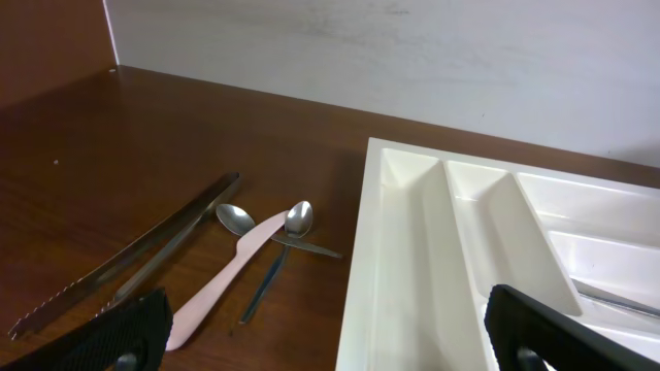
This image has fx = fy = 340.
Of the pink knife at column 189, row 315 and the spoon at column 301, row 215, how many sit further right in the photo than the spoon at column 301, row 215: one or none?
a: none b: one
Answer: a: none
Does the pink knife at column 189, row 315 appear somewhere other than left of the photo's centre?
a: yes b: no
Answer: b: no
